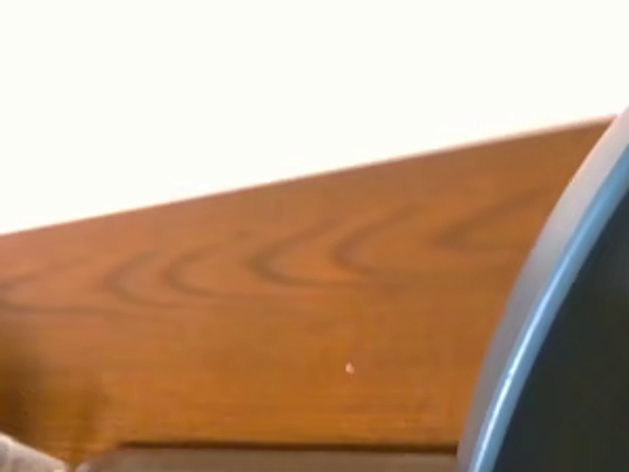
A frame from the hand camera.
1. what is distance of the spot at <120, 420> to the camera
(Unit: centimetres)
In camera coordinates, the spot at <120, 420> has a depth of 65.9 centimetres.
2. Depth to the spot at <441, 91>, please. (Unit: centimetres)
From where the picture was taken, the spot at <441, 91> is about 57.8 centimetres away.
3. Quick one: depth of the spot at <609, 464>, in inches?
Along the camera's viewing axis, the spot at <609, 464> is 4.1 inches out.
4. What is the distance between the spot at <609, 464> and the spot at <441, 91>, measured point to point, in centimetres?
The spot at <441, 91> lies at a distance from the spot at <609, 464> of about 50.3 centimetres.
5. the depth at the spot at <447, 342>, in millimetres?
The spot at <447, 342> sits 520 millimetres from the camera.
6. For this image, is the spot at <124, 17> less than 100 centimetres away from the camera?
Yes.
